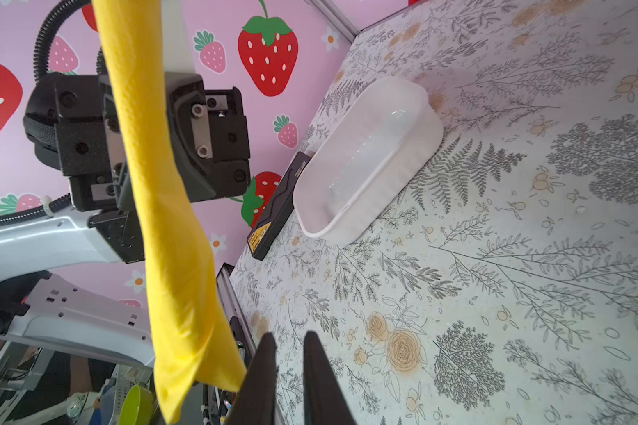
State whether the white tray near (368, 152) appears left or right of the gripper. Right
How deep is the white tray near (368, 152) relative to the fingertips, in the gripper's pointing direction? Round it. 39 cm
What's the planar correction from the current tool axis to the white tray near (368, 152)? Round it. Right 14 cm; down 7 cm
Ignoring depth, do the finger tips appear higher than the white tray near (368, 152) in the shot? No
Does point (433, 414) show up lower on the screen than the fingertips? Yes
